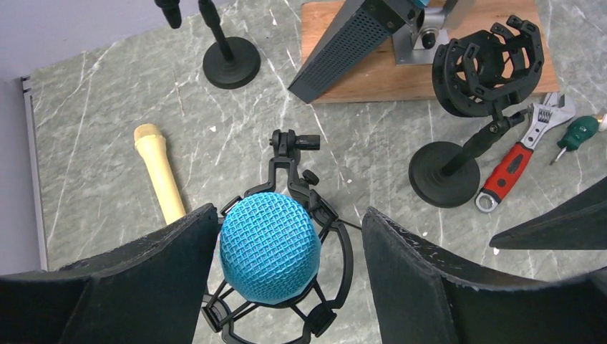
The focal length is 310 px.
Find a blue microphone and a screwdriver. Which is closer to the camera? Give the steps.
Blue microphone: pixel (268, 240), depth ≈ 12.7 cm
Screwdriver: pixel (587, 125), depth ≈ 48.0 cm
Depths: 12.7 < 48.0
Answer: blue microphone
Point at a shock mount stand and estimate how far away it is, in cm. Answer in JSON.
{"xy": [474, 92], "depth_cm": 29.4}
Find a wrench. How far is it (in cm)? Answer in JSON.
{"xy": [552, 112], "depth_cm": 50.5}
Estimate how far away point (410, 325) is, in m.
0.081
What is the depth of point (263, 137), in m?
0.544
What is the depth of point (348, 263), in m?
0.189
